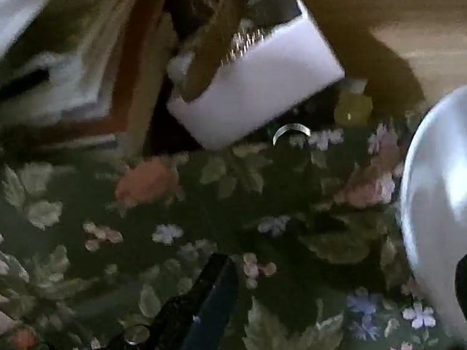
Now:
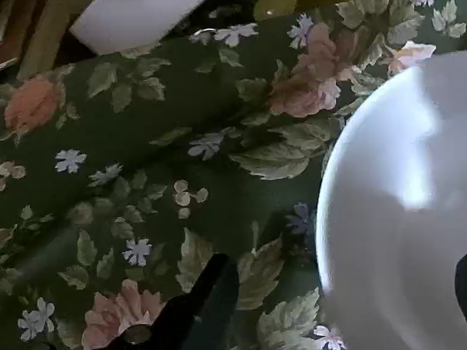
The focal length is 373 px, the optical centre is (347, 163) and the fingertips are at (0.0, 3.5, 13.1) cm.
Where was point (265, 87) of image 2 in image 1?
[341, 184]
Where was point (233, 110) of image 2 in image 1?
[307, 199]
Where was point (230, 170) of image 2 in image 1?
[297, 250]
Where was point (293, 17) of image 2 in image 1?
[372, 125]
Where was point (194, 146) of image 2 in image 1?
[263, 223]
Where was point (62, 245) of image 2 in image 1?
[126, 295]
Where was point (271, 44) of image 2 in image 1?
[352, 149]
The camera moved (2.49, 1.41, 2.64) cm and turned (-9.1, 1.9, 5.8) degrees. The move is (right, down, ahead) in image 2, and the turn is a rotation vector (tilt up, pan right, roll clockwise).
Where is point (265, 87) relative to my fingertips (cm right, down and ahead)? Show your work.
Same point in image 1: (341, 184)
Lens distortion: small
Without the rotation = (341, 184) rotated by (9.1, -1.9, -5.8) degrees = (328, 126)
Disparity in x = 328 − 265 = 63 px
Pixels from centre = 328 − 347 = -19 px
Depth = (focal length × move right − pixels from centre × move ahead) / disparity = (373 × 2.49 − (-19) × 2.64) / 63 = (928.77 − (-50.16)) / 63 = 978.93 / 63 = 15.5 cm
Right of the camera = (x − centre x) × depth / focal length = (265 − 347) × 15.5 / 373 = -3.4 cm
Down from the camera = (y − centre y) × depth / focal length = (87 − 163) × 15.5 / 373 = -3.2 cm
From the fingertips = (right, down, depth) − fingertips = (-3.4, -3.2, 15.5) − (0.0, 3.5, 13.1) = (-3.4, -6.7, 2.4) cm
If I closed now, would that point be between the fingertips? no
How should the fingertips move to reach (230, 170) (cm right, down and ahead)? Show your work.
Same point in image 1: (297, 250)
Lens distortion: small
Without the rotation = (297, 250) rotated by (9.1, -1.9, -5.8) degrees = (292, 195)
Disparity in x = 292 − 230 = 62 px
Pixels from centre = 292 − 347 = -55 px
Depth = (focal length × move right − pixels from centre × move ahead) / disparity = (373 × 2.49 − (-55) × 2.64) / 62 = (928.77 − (-145.2)) / 62 = 1073.97 / 62 = 17.3 cm
Right of the camera ≈ -5.6 cm
Down from the camera ≈ 0.4 cm
From the fingertips = (right, down, depth) − fingertips = (-5.6, 0.4, 17.3) − (0.0, 3.5, 13.1) = (-5.6, -3.1, 4.2) cm
If I closed now, would that point be between the fingertips? no
